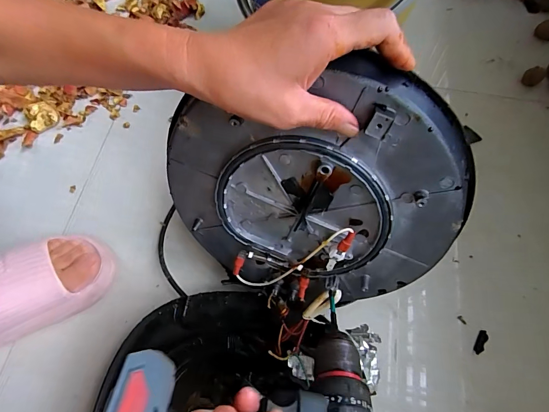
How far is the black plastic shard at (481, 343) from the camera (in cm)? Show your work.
Edges: (485, 330), (476, 354)
Real size: about 3.4 cm
Size in pixels = sqrt((485 - 476)^2 + (354 - 330)^2) = 26 px
Focal length: about 350 px
Distance = focal length * real size / size in pixels = 350 * 3.4 / 26 = 45.8 cm
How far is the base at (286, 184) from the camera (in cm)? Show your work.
Edges: (166, 173), (474, 173)
Real size: about 27.9 cm
Size in pixels = 474 - 166 = 308 px
Distance = focal length * real size / size in pixels = 350 * 27.9 / 308 = 31.7 cm
